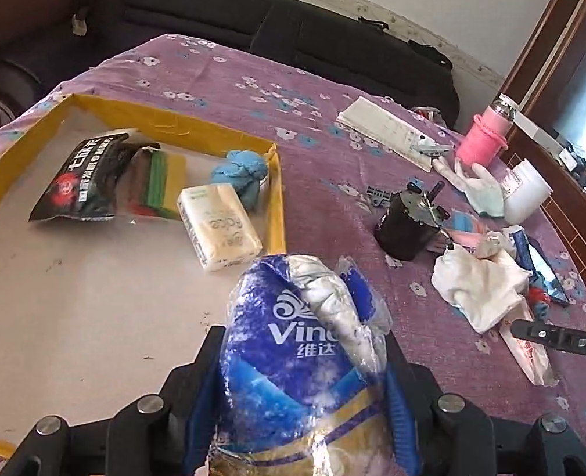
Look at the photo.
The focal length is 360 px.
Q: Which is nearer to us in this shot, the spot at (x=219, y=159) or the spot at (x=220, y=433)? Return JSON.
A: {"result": "spot at (x=220, y=433)"}
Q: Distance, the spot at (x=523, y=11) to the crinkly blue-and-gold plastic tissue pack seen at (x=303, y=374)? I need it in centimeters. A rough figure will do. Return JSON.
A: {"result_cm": 229}
